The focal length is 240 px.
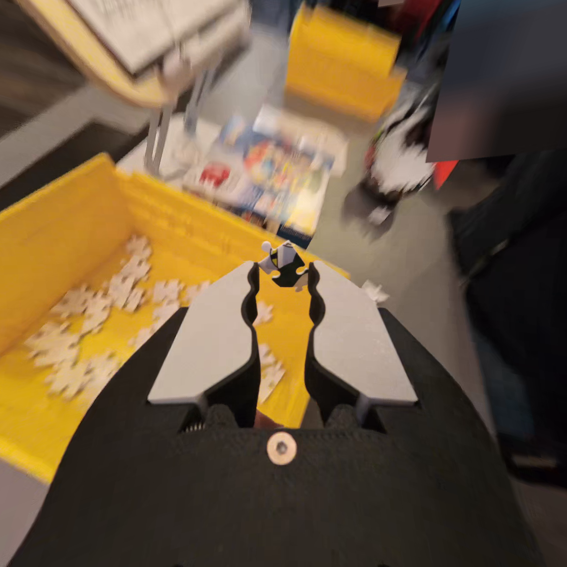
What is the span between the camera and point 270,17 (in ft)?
9.383

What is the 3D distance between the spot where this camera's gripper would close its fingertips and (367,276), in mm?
269

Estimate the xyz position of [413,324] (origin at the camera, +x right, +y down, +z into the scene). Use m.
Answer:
(0.193, 0.060, 0.352)

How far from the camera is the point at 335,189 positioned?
1.535 ft

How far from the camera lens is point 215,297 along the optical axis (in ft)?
0.321

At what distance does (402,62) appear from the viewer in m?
2.136

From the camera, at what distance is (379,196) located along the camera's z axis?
48.4 cm

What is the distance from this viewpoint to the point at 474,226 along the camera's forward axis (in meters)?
0.407

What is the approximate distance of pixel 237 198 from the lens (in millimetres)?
326

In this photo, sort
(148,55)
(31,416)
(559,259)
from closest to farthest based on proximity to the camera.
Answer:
(31,416)
(148,55)
(559,259)

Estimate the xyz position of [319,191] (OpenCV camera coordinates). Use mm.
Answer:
(56, -146, 377)

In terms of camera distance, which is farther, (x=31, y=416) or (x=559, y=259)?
(x=559, y=259)

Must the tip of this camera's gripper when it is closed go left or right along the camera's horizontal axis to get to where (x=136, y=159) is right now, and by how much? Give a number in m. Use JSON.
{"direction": "left", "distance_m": 0.237}

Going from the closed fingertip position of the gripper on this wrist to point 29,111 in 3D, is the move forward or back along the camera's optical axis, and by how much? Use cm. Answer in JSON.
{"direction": "forward", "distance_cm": 121.0}

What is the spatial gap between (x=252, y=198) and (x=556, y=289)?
39.6cm

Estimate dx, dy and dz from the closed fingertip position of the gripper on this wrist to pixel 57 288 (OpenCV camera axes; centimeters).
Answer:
(-23.9, 1.6, 10.8)

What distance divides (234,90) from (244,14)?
287mm

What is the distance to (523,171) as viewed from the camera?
344 mm

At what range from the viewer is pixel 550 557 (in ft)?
2.621

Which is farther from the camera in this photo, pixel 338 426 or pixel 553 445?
pixel 553 445

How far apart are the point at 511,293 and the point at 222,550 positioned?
1.469 ft

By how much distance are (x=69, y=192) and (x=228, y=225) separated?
14.8cm

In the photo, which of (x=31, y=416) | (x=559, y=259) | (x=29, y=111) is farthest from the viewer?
(x=29, y=111)

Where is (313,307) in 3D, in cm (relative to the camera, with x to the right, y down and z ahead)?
(1.3, 1.0, 10.2)

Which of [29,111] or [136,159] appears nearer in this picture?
[136,159]

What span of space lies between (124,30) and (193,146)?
24.0 centimetres

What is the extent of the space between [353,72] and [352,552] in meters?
0.774
